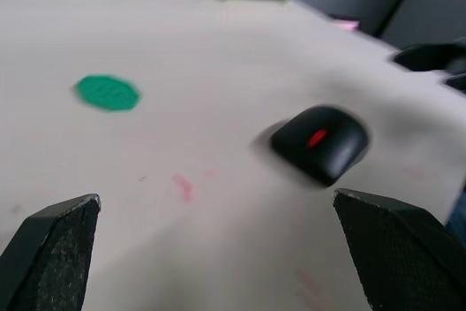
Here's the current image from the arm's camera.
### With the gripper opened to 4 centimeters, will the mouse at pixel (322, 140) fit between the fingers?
No

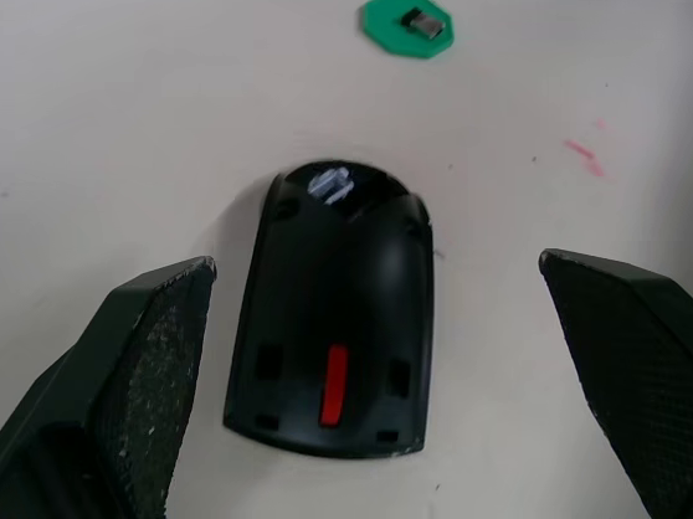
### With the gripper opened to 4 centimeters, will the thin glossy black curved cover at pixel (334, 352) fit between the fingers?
No

